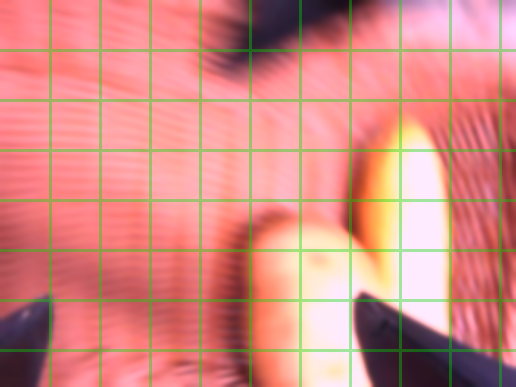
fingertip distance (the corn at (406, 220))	13.6cm.
